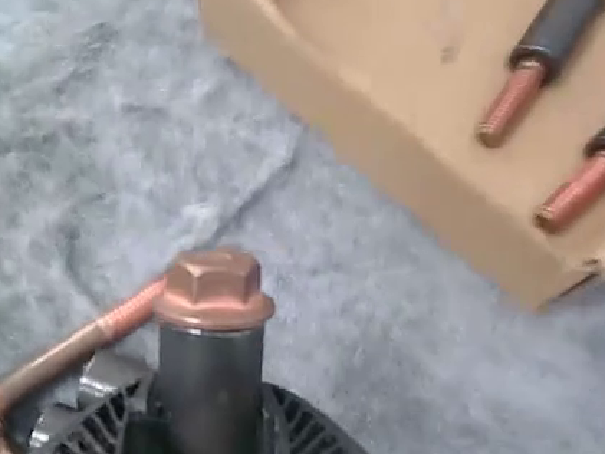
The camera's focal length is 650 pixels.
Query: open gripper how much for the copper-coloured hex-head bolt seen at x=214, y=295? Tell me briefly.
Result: Maybe 0.018 m.
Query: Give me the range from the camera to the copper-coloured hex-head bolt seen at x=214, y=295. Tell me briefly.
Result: Depth: 0.111 m.
